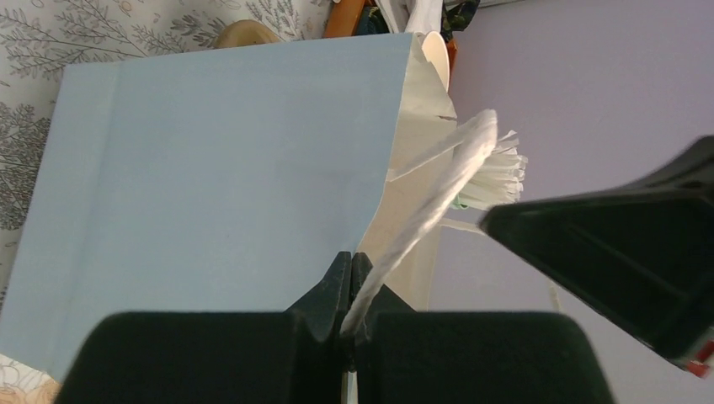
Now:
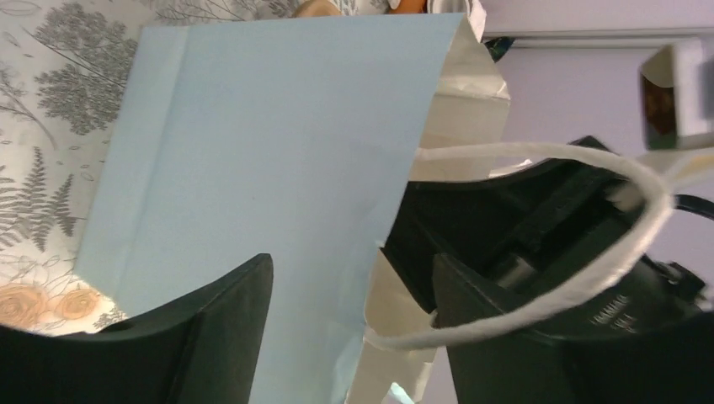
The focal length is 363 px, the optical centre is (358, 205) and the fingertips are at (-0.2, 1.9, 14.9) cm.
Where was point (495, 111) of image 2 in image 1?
[440, 129]
